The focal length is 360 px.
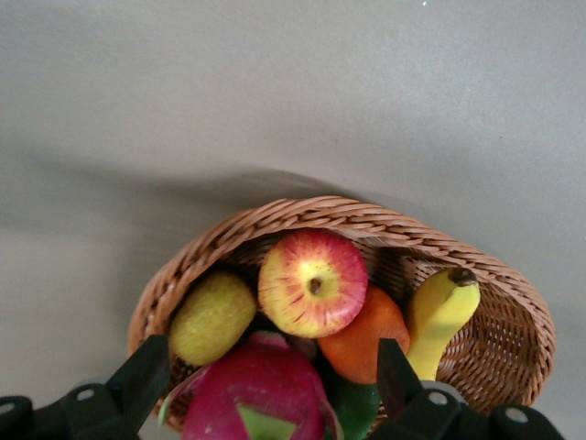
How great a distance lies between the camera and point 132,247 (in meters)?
0.266

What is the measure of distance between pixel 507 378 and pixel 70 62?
0.421 m

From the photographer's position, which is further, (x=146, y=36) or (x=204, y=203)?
(x=204, y=203)

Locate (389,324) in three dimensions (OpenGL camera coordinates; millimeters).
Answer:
(65, -69, -245)

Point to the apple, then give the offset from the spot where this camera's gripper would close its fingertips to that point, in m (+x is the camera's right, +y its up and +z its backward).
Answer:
(313, 283), offset (0.021, 0.026, -0.049)

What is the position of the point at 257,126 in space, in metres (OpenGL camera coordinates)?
(-0.026, 0.066, -0.242)

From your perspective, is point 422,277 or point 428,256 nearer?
point 428,256

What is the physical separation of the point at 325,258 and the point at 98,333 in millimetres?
211

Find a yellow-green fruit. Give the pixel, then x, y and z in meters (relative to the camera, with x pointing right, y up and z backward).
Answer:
(211,317), at (-0.053, -0.059, -0.223)

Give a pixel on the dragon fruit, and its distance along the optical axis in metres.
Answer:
(262, 390), 0.221 metres

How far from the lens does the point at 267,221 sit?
20.5 cm

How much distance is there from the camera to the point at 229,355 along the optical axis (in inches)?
9.69

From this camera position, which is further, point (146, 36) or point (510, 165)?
point (510, 165)

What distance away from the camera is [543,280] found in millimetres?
336

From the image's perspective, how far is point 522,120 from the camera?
0.873ft

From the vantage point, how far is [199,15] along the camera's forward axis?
0.693 feet

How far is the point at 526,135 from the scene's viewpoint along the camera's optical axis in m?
0.272

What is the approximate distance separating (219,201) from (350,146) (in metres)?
0.103

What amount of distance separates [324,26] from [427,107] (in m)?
0.091

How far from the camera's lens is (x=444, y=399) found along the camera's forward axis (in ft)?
0.340
